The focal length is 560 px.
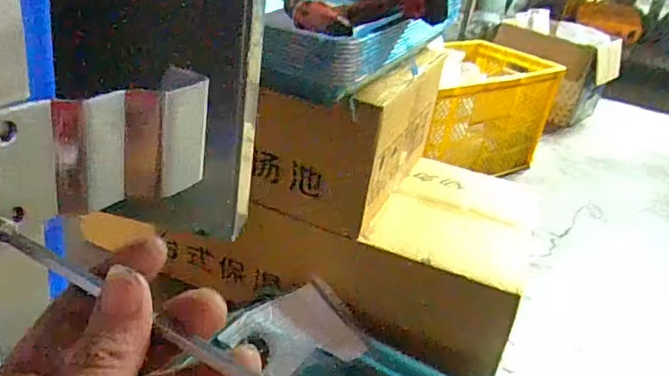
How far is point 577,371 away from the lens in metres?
1.05

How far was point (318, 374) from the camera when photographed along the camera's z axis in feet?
2.88

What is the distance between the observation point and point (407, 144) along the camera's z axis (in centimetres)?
101.9

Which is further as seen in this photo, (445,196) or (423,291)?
(445,196)

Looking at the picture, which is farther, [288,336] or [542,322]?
[542,322]

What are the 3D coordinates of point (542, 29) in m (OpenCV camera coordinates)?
(0.826, -0.634, 2.269)

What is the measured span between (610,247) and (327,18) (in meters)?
0.97

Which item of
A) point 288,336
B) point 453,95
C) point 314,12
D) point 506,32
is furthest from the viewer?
point 506,32

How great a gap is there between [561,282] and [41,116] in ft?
4.08

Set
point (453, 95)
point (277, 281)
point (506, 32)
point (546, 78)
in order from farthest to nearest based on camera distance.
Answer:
1. point (506, 32)
2. point (546, 78)
3. point (453, 95)
4. point (277, 281)

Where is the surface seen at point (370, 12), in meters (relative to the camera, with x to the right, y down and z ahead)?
(0.051, -0.251, 0.797)

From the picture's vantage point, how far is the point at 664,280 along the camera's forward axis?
4.563 ft

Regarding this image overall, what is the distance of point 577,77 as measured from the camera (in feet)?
7.08

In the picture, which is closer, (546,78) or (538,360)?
(538,360)

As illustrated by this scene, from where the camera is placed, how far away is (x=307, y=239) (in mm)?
978

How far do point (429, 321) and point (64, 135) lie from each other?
0.79 m

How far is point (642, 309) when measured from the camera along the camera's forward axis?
4.066 feet

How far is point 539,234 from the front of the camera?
57.92 inches

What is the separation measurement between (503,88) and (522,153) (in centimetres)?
37.9

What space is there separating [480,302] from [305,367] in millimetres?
287

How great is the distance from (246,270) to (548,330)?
1.975ft

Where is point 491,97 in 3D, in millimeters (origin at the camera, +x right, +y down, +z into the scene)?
(404, -235, 1469)

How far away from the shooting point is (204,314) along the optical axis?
0.19 metres
